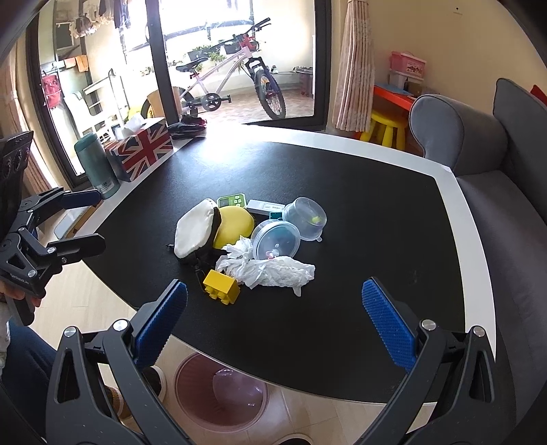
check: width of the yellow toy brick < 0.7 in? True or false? false
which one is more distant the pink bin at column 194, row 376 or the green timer the pink bin
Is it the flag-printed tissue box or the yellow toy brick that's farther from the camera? the flag-printed tissue box
